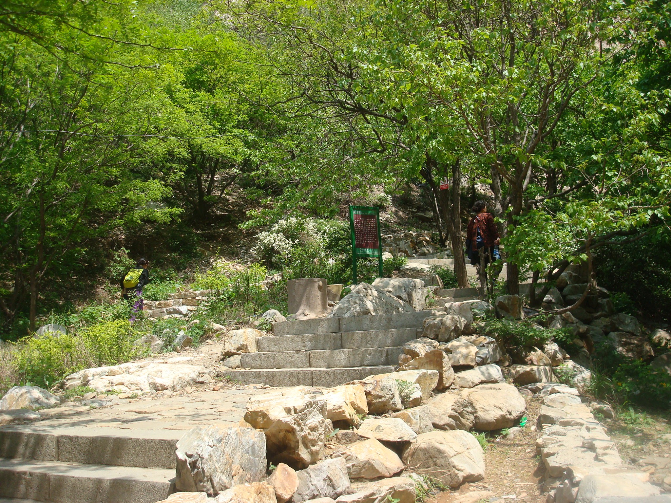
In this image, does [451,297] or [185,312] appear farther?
[185,312]

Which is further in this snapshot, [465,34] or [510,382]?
[465,34]

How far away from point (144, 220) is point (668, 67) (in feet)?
52.7

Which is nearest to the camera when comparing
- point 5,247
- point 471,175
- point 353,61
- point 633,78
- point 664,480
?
point 664,480

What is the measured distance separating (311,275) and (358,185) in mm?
2657

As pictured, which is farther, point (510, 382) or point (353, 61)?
point (353, 61)

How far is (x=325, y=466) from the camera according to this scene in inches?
141

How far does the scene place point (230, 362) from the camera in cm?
754

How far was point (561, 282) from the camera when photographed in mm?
10719

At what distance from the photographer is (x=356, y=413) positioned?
459 cm

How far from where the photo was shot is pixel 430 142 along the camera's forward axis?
780cm

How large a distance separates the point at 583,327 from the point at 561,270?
1442mm

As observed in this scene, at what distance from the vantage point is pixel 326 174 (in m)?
9.88

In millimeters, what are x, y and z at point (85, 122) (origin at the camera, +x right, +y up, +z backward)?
(-5630, 2898, -11070)

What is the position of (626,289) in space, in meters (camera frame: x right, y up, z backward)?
(6.28, -0.82, -10.60)

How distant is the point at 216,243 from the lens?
63.2 ft

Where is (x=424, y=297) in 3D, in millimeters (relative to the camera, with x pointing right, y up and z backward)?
(1655, -860, -9172)

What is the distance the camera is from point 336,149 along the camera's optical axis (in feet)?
35.1

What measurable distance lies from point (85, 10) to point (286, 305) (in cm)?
693

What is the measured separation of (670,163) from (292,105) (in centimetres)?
721

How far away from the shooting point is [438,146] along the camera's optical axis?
7.56 meters

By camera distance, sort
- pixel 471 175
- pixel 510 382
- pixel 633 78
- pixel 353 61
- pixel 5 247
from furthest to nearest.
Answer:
pixel 471 175 > pixel 5 247 > pixel 353 61 > pixel 633 78 > pixel 510 382

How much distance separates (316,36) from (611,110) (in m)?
5.67
